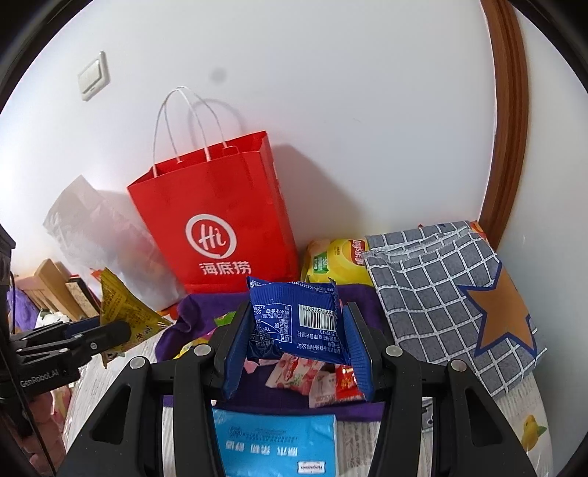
**In terms of distance to the camera, which is greater: the yellow chip bag at pixel column 338, row 261 or the light blue tissue pack at pixel column 276, row 440?**
The yellow chip bag sits farther back.

**I'd like the distance from the camera to the yellow snack packet at pixel column 125, row 305.**
I'd say 0.134 m.

**Which of the two, the purple cloth at pixel column 184, row 323 or the spot at pixel column 470, row 383, is further from the camera?**
The purple cloth at pixel column 184, row 323 is further away.

**How far does the grey checked pouch at pixel column 441, row 294 lie from the point of view of this shot?**
That's 0.315 m.

**Which is nearer in depth, the red paper bag at pixel column 217, row 220 or the blue snack packet at pixel column 294, row 317?**
The blue snack packet is closest.

**Compare the spot at pixel column 167, row 175 with the spot at pixel column 265, row 327: which one is closer to the camera?**
Going with the spot at pixel column 265, row 327.

**Checking: how far is the spot at pixel column 341, row 421 from my camera right now?**
Depth: 0.220 m.

